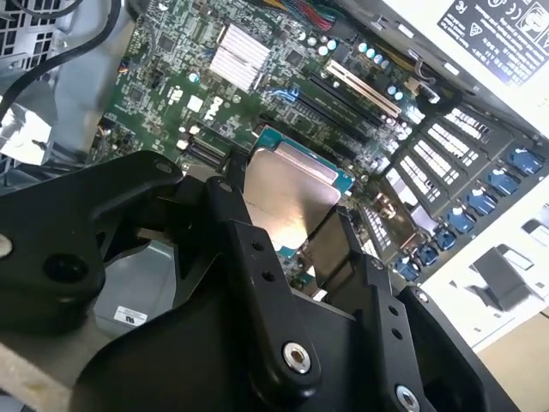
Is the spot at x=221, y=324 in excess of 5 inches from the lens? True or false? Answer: False.
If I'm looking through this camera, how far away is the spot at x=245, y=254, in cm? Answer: 8.1 centimeters.
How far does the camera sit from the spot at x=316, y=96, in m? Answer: 0.335 meters.
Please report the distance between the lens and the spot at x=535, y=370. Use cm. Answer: 207.9 centimeters.
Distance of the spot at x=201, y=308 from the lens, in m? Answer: 0.073 meters.
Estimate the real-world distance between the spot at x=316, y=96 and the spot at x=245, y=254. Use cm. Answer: 28.5 centimeters.
